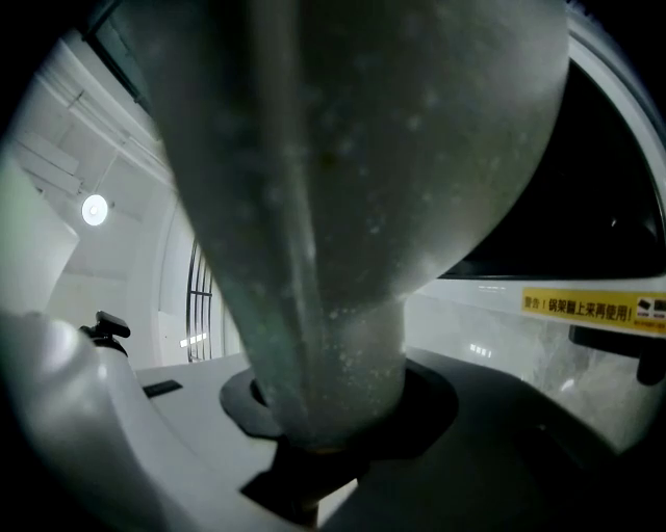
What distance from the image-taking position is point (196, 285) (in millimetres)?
2321

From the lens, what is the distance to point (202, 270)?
2.377m

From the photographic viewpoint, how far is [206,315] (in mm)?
2271
